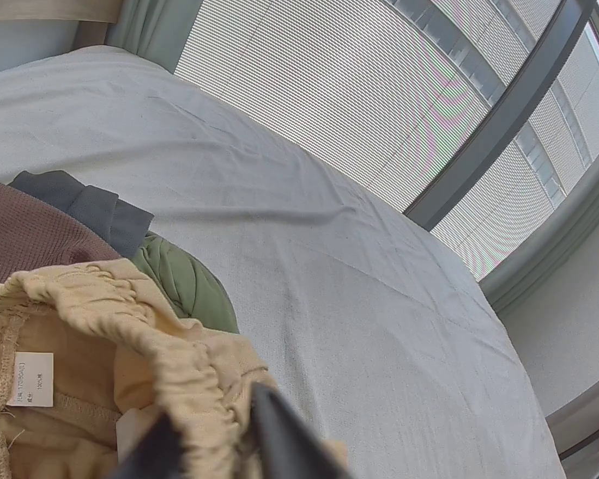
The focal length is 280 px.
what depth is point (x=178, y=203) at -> 34.7 centimetres.
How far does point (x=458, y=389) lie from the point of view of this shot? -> 49.3 centimetres.
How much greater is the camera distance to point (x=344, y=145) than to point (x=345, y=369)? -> 89.8 centimetres.
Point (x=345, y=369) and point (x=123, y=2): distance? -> 117.1 centimetres.
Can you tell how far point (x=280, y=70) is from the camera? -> 99.6 centimetres.
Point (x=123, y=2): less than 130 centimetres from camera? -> Yes.
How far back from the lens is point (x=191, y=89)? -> 80.5 centimetres.
